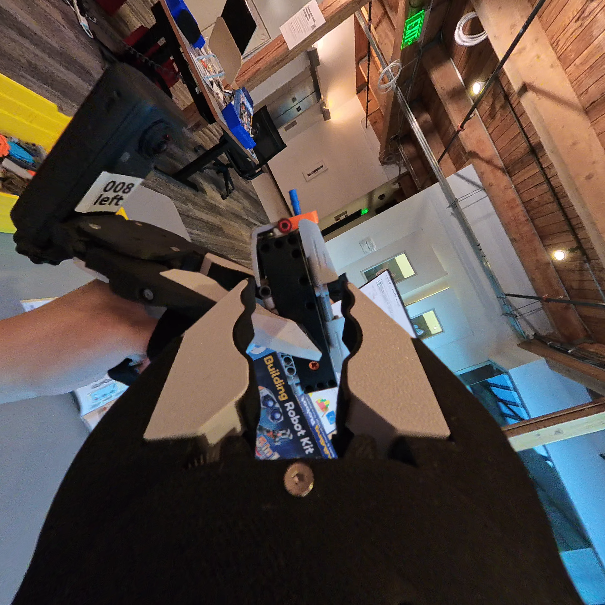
1. Who's farther from the camera here, point (x=277, y=10) or point (x=409, y=45)?
A) point (x=277, y=10)
B) point (x=409, y=45)
A
2. Give me the depth of point (x=226, y=217).
A) 10.1ft
B) 15.4ft
C) 23.6ft
A
3. How far is point (x=365, y=269) from point (x=247, y=331)?
A) 10.3ft
B) 15.6ft
B
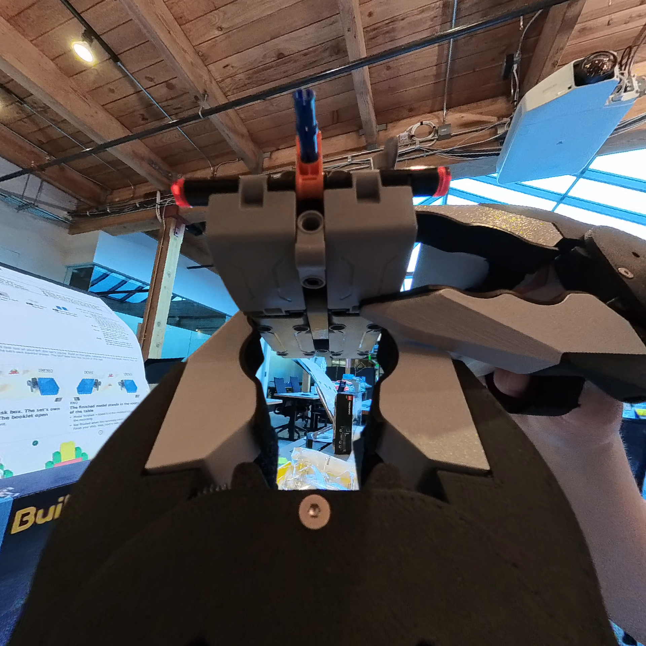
4. Who's farther from the camera here, point (x=623, y=579) or point (x=172, y=47)?
A) point (x=172, y=47)
B) point (x=623, y=579)
A
5. Give me the depth of point (x=165, y=459).
A) 0.6ft
B) 0.1ft
C) 0.3ft
D) 0.2ft
D
6. How far is point (x=165, y=459) from point (x=114, y=153)?
A) 12.6ft
B) 27.1ft
A
